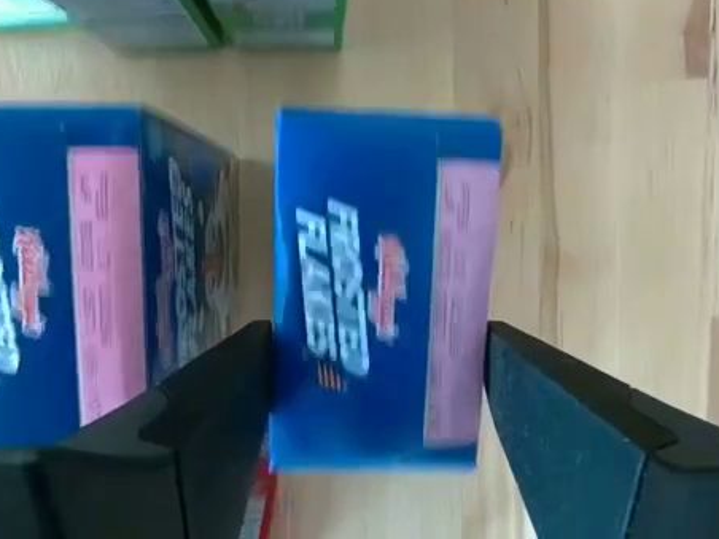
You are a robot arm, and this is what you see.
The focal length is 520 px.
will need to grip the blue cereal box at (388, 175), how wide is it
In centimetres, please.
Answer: 4.0
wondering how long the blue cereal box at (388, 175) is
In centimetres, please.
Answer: 6.7
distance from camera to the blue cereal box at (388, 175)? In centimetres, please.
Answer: 9.5
